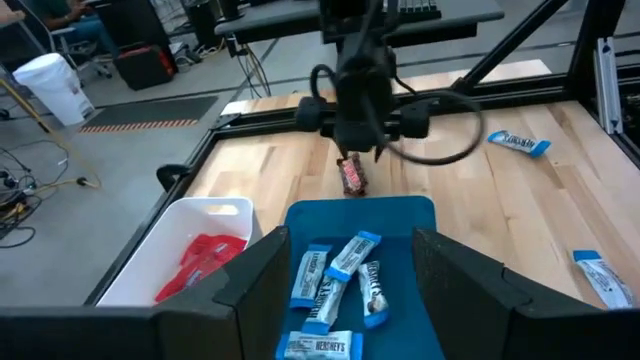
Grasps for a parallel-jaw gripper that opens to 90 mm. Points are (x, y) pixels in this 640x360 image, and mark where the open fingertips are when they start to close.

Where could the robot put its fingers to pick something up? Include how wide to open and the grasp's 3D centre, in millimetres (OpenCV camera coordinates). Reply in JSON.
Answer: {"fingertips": [[506, 156], [522, 135]], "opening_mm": 63, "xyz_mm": [307, -59, 513]}

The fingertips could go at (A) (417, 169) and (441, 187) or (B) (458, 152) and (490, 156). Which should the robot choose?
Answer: B

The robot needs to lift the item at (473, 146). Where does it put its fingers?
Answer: [[456, 151], [483, 167]]

